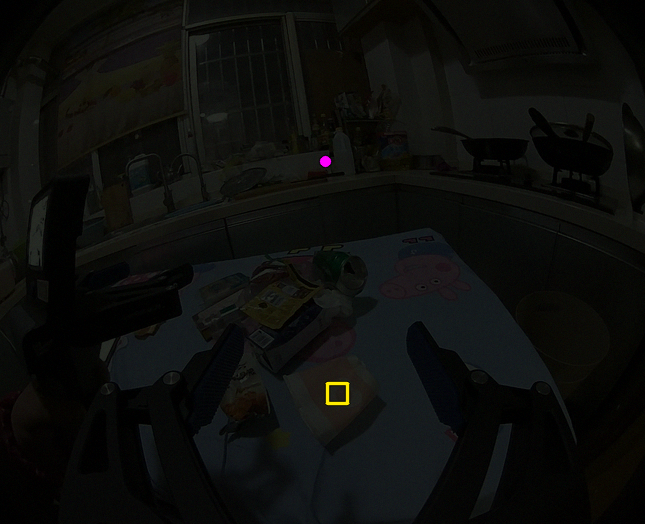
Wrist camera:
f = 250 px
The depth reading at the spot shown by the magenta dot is 55 in.
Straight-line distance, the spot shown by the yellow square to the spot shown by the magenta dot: 54 in.
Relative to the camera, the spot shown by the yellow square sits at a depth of 9 in.
